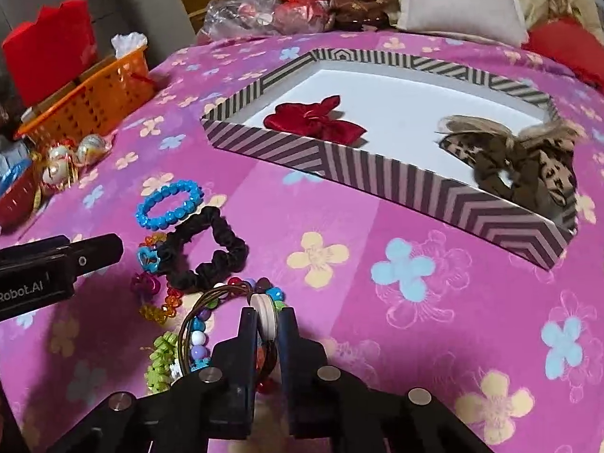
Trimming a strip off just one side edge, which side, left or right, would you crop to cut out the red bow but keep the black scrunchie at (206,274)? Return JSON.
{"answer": "right"}
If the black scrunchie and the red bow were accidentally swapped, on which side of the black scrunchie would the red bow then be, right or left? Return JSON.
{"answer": "left"}
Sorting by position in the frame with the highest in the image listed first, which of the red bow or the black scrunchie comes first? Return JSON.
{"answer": "the red bow"}
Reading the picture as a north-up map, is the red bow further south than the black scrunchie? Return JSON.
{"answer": "no"}
